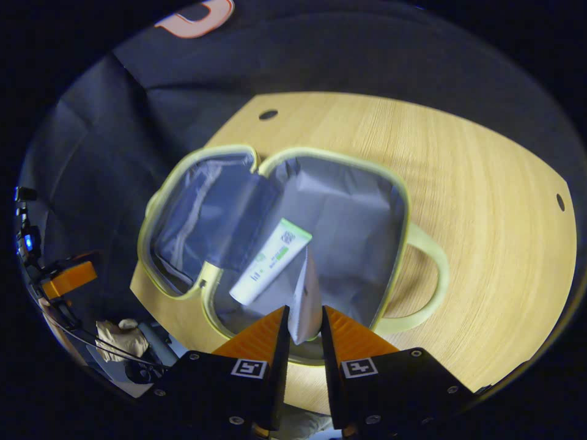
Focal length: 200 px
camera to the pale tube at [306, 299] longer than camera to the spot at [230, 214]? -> nope
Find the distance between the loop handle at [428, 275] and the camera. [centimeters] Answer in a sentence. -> From the viewpoint of this photo, the loop handle at [428, 275] is 23.4 centimeters away.
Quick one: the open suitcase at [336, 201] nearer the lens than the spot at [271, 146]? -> yep
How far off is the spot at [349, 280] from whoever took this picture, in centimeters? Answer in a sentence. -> The estimated depth of the spot at [349, 280] from the camera is 25.7 centimeters.
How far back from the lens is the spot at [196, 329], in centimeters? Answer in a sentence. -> Seen from the camera, the spot at [196, 329] lies at a depth of 32.0 centimeters.
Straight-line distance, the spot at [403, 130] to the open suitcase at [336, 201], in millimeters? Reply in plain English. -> Straight-line distance, the spot at [403, 130] to the open suitcase at [336, 201]: 254 millimeters.
